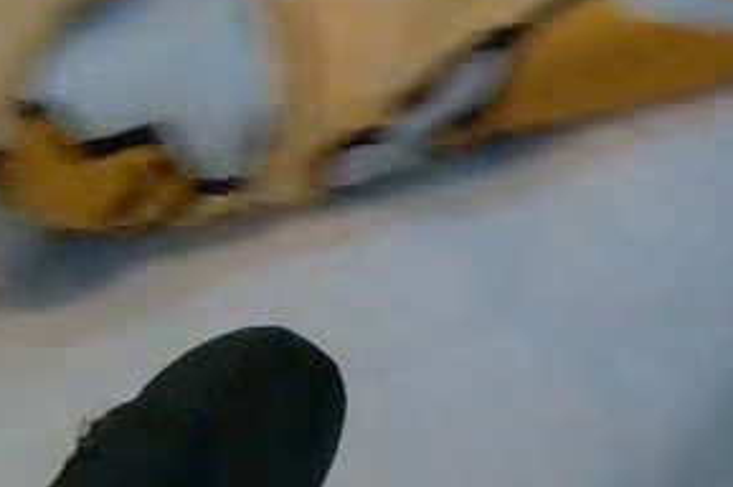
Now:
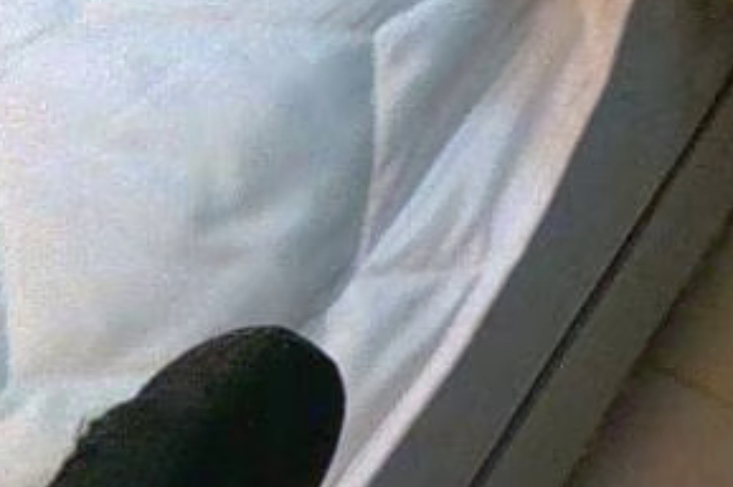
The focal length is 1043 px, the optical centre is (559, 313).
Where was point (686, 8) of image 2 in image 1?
out of view
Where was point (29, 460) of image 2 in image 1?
out of view
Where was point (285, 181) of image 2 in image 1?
out of view
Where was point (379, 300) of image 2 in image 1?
out of view
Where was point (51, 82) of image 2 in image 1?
[497, 365]
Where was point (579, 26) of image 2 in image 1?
out of view
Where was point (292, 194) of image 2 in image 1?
out of view
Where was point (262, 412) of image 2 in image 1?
on the gripper
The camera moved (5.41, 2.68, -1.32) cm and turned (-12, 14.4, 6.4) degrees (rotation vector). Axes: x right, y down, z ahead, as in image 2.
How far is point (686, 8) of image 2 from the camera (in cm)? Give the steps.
Match in image 1: out of view, so can't triangulate
Estimated depth ≈ 49.6 cm
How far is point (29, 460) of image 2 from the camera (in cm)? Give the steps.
Match in image 1: out of view, so can't triangulate
Estimated depth ≈ 29.3 cm
